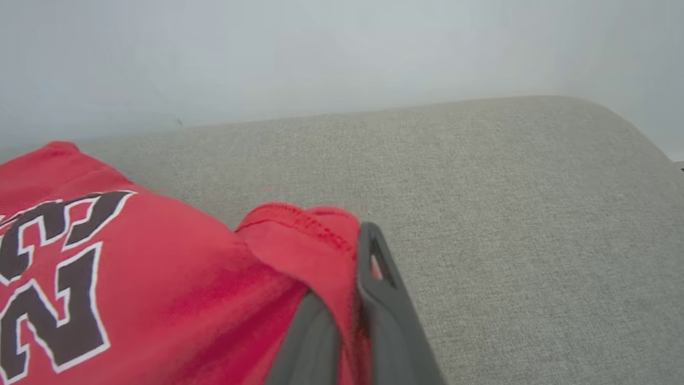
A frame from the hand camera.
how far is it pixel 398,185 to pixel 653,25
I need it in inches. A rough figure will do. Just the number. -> 20
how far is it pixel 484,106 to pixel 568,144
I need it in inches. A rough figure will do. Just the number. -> 4
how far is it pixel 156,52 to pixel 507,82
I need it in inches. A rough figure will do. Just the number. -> 19
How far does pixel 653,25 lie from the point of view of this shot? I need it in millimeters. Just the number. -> 476
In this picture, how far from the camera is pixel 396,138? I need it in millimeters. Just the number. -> 329
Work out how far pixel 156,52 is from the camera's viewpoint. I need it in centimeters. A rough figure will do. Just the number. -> 46
